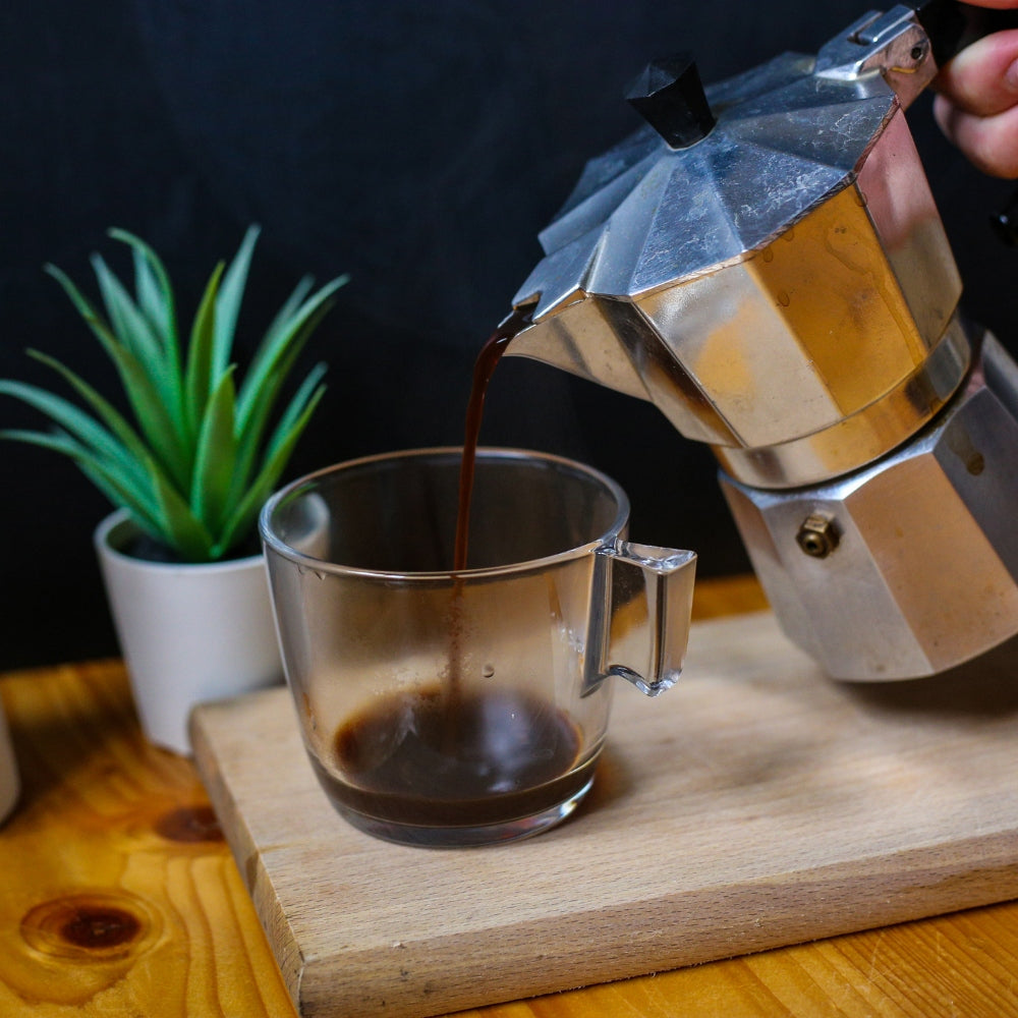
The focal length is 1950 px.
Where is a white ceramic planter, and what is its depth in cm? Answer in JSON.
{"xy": [186, 631], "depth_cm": 52.9}
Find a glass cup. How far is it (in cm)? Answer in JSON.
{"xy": [468, 638], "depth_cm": 44.3}
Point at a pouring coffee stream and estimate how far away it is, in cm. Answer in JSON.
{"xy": [475, 420], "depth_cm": 47.3}
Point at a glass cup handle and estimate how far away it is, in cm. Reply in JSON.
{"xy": [645, 614], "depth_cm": 44.3}
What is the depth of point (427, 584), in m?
0.433
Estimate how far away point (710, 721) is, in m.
0.512
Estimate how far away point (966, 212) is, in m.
0.608
